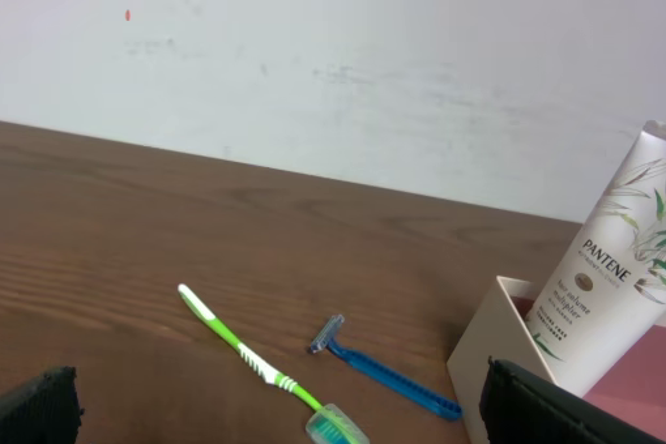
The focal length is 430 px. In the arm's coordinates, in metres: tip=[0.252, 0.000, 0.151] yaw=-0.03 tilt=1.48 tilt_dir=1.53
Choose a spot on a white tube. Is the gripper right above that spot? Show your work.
White tube: at (615, 285)
Spot straight below the gripper: below the image
Gap right in the image ~ 0.195 m
Gap up in the image ~ 0.117 m
Image right, in the arm's axes = (cos(yaw), sin(yaw)) = (cos(-0.03), sin(-0.03)) = (1.000, -0.030)
Image up, in the arm's axes = (-sin(yaw), cos(yaw)) = (0.030, 1.000)
Move = gap right * image right + gap up * image up = 0.195 * (1.000, -0.030) + 0.117 * (0.030, 1.000) = (0.199, 0.111) m
New position = tip + move = (0.252, 0.000) + (0.199, 0.111) = (0.451, 0.111) m
Length of the move = sqrt(0.199**2 + 0.111**2) = 0.228 m
Lined up (within 0.02 m)? 0.228 >= 0.02, so no
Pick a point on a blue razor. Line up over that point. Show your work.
Blue razor: at (383, 374)
Spot straight below the gripper: below the image
Gap right in the image ~ 0.116 m
Gap up in the image ~ 0.155 m
Image right, in the arm's axes = (cos(yaw), sin(yaw)) = (cos(-0.03), sin(-0.03)) = (1.000, -0.030)
Image up, in the arm's axes = (-sin(yaw), cos(yaw)) = (0.030, 1.000)
Move = gap right * image right + gap up * image up = 0.116 * (1.000, -0.030) + 0.155 * (0.030, 1.000) = (0.121, 0.152) m
New position = tip + move = (0.252, 0.000) + (0.121, 0.152) = (0.373, 0.152) m
Length of the move = sqrt(0.121**2 + 0.152**2) = 0.194 m
Lined up before moving (within 0.02 m)? 0.194 >= 0.02, so no
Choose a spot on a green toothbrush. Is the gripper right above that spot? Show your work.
Green toothbrush: at (337, 435)
Spot straight below the gripper: below the image
Gap right in the image ~ 0.071 m
Gap up in the image ~ 0.093 m
Image right, in the arm's axes = (cos(yaw), sin(yaw)) = (cos(-0.03), sin(-0.03)) = (1.000, -0.030)
Image up, in the arm's axes = (-sin(yaw), cos(yaw)) = (0.030, 1.000)
Move = gap right * image right + gap up * image up = 0.071 * (1.000, -0.030) + 0.093 * (0.030, 1.000) = (0.074, 0.091) m
New position = tip + move = (0.252, 0.000) + (0.074, 0.091) = (0.326, 0.091) m
Length of the move = sqrt(0.074**2 + 0.091**2) = 0.117 m
Lined up (within 0.02 m)? 0.117 >= 0.02, so no
